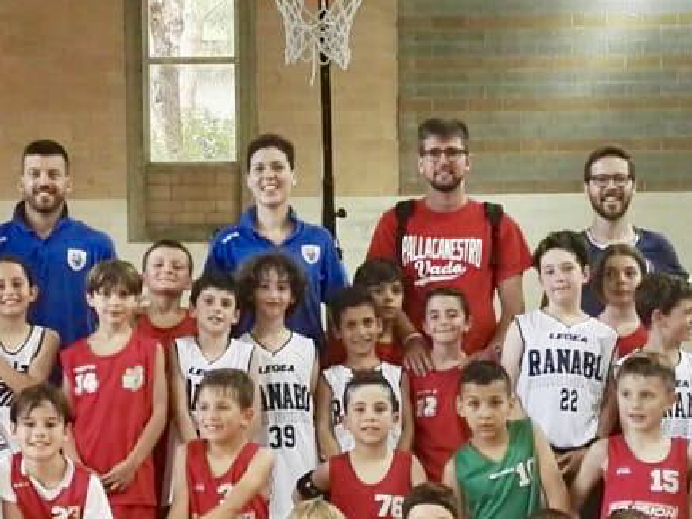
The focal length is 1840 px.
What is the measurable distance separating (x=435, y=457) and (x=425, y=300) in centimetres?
67

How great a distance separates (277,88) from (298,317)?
13038mm

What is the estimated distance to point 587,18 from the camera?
20.2 metres

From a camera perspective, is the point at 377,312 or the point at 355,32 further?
the point at 355,32

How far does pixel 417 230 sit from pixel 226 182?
493 inches

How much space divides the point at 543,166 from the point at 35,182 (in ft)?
44.0

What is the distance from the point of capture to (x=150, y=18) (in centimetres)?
1987

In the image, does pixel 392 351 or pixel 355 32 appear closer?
pixel 392 351

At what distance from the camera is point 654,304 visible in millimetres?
6551

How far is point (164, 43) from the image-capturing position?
19.9m

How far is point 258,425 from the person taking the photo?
21.6ft

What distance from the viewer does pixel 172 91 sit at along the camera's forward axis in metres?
19.9

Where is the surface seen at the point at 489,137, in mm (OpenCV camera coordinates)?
(1536, -1309, 19922)

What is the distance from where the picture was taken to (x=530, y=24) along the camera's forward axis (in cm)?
2013

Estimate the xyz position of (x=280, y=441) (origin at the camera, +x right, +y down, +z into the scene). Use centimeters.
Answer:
(-24, 66, 660)

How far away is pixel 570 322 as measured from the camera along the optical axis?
671cm

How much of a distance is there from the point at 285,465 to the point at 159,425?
19.0 inches

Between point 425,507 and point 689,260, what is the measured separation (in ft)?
48.2

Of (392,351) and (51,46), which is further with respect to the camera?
(51,46)

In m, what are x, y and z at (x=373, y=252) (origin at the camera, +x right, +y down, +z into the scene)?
(0.11, -0.03, 7.33)

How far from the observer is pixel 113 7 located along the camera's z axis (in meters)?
19.8
